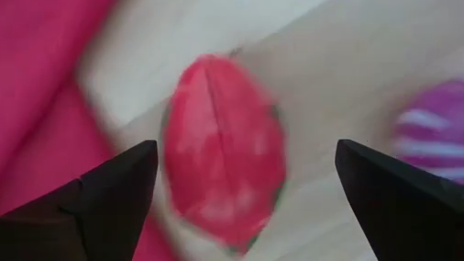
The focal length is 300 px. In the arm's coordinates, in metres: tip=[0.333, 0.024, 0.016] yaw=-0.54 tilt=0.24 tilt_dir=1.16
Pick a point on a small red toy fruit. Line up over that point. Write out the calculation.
Small red toy fruit: pixel (222, 152)
Where the gripper would land: (249, 156)
Error right in the image ≈ -0.009 m
Error up in the image ≈ 0.004 m
Image right, in the arm's axes = (cos(yaw), sin(yaw)) = (cos(-0.54), sin(-0.54)) = (0.858, -0.514)
Image up, in the arm's axes = (-sin(yaw), cos(yaw)) = (0.514, 0.858)
Move = error right × image right + error up × image up = -0.009 × (0.858, -0.514) + 0.004 × (0.514, 0.858) = (-0.006, 0.008) m
Target = tip + move = (0.333, 0.024) + (-0.006, 0.008) = (0.327, 0.032) m
Distance to move = √((-0.006)² + 0.008²) = 0.010 m
Lined up to begin with (within 0.02 m)? 0.010 < 0.02, so yes
